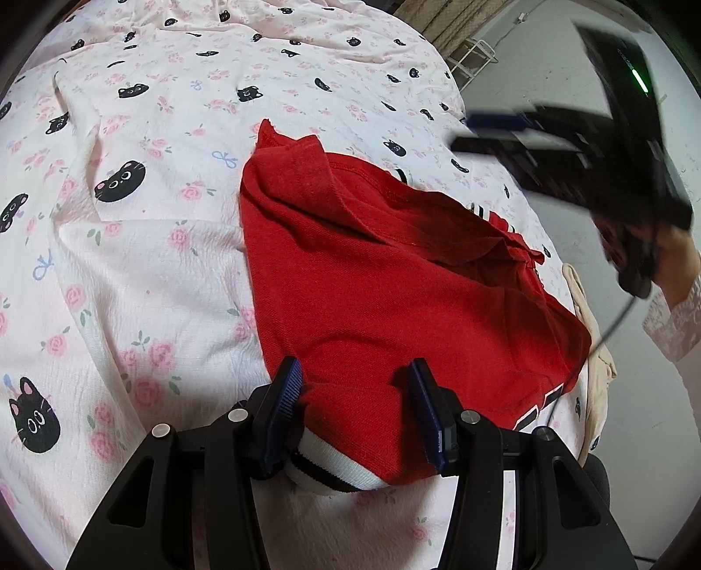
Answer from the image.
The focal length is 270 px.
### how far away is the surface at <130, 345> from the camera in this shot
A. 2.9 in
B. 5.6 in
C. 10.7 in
A.

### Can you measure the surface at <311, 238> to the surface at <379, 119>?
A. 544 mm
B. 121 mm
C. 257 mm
C.

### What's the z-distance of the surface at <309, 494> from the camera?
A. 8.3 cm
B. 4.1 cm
A.

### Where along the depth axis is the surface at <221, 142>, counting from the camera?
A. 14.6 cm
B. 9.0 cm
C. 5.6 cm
A.

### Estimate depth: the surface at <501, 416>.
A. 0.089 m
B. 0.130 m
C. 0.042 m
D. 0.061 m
B.

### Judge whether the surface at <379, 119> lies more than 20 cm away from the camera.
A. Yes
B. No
A.

